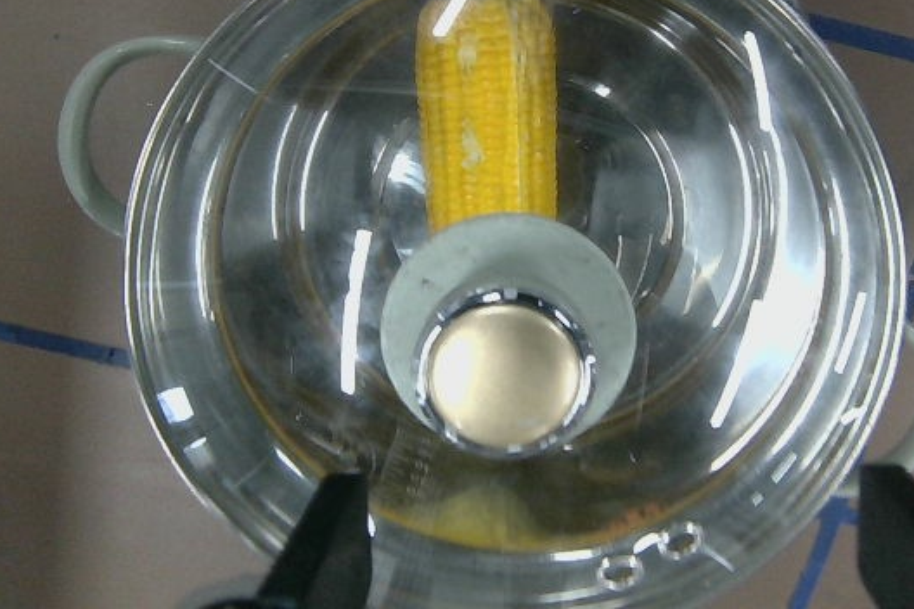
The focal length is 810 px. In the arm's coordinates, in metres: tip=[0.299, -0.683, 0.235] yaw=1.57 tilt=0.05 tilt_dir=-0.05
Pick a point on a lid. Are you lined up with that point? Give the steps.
Lid: at (617, 384)
Where the gripper would land: (597, 403)
Offset right in the image ≈ 0.007 m
Offset up in the image ≈ -0.005 m, ignoring height (the point only appears above the landing spot because of the viewpoint)
Image right, in the arm's axes = (cos(yaw), sin(yaw)) = (cos(1.57), sin(1.57)) = (0.001, 1.000)
Image up, in the arm's axes = (-sin(yaw), cos(yaw)) = (-1.000, 0.001)
Move = offset right * image right + offset up * image up = 0.007 * (0.001, 1.000) + (-0.005) * (-1.000, 0.001) = (0.005, 0.007) m
Target = tip + move = (0.299, -0.683) + (0.005, 0.007) = (0.304, -0.676) m
Distance to move = sqrt(0.005^2 + 0.007^2) = 0.009 m
Lined up (within 0.02 m)? 0.009 < 0.02, so yes
